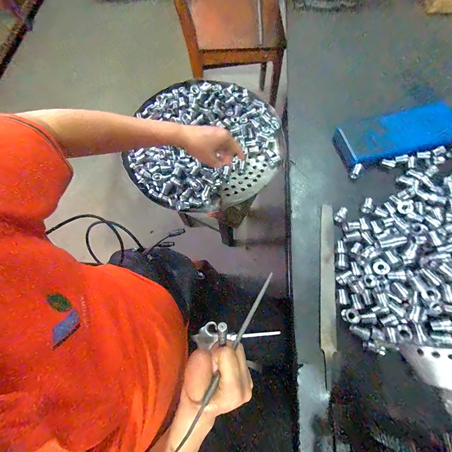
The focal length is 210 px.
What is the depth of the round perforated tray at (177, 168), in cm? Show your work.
Endpoints: (122, 153), (286, 152)
Physical size: about 40.0 cm
Size in pixels = sqrt((286 - 122)^2 + (153 - 152)^2) = 164 px
Depth = focal length * physical size / size in pixels = 210 * 40.0 / 164 = 51.2 cm
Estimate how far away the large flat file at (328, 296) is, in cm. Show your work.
Endpoints: (325, 203), (328, 390)
Physical size: about 32.1 cm
Size in pixels = sqrt((328 - 325)^2 + (390 - 203)^2) = 187 px
Depth = focal length * physical size / size in pixels = 210 * 32.1 / 187 = 36.0 cm
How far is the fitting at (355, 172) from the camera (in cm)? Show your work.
Endpoints: (359, 163), (352, 179)
Physical size: about 3.5 cm
Size in pixels = sqrt((359 - 352)^2 + (179 - 163)^2) = 17 px
Depth = focal length * physical size / size in pixels = 210 * 3.5 / 17 = 43.2 cm
